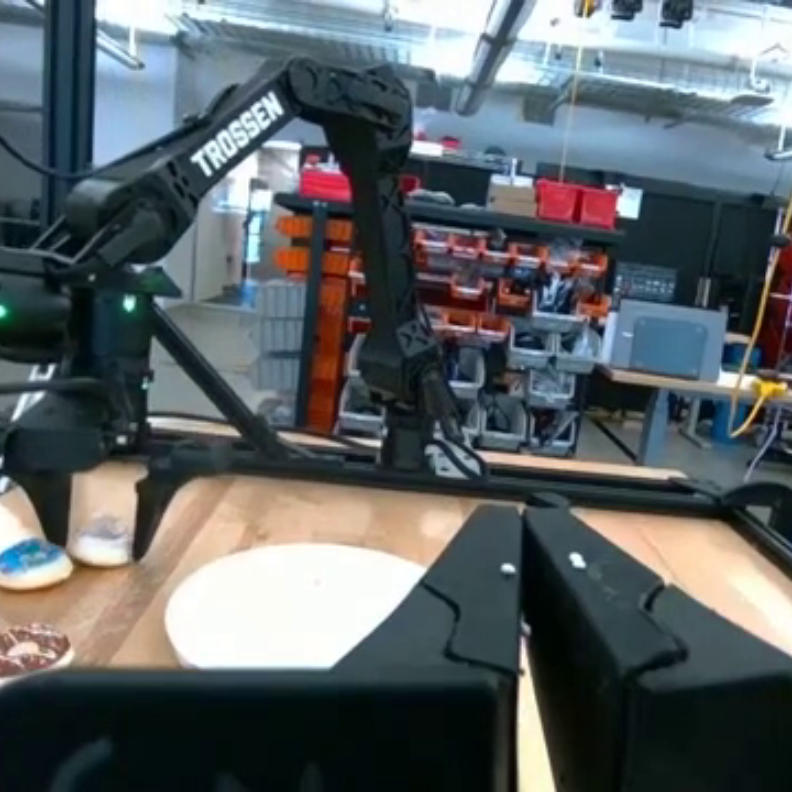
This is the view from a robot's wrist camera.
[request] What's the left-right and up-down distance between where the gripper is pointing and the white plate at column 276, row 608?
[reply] 13.2 centimeters left and 25.3 centimeters down
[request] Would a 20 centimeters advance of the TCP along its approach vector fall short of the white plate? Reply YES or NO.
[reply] YES
